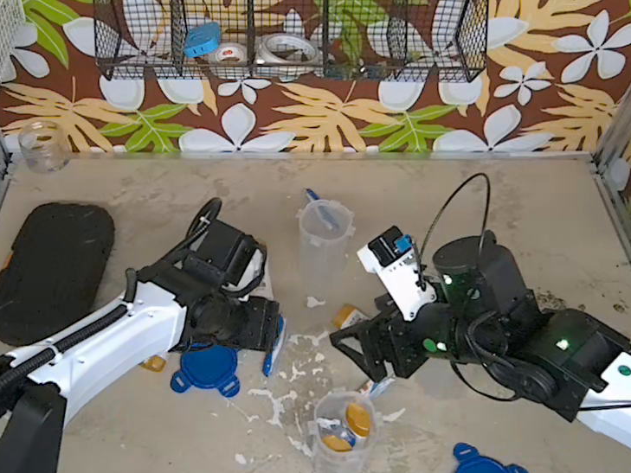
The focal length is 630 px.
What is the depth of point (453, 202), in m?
0.642
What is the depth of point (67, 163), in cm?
123.1
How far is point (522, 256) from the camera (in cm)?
108.4
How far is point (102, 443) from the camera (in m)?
0.887
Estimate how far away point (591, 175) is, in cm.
122.3
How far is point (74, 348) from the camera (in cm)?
52.1
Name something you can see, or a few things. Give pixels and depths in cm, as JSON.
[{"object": "glass jar corner", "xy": [46, 145], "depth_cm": 124.7}]
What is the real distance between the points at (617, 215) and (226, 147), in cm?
76.2
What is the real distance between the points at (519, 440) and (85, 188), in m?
0.840
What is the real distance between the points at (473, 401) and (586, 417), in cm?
43.3
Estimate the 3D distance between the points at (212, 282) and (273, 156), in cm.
60.8
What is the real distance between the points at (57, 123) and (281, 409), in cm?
68.7
